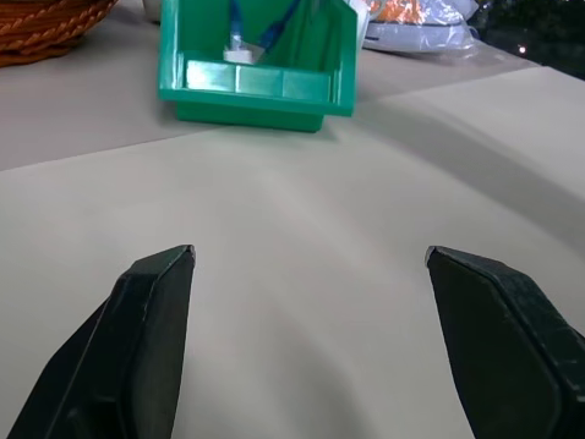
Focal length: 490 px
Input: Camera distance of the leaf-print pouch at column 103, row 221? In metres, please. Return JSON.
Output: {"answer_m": null}
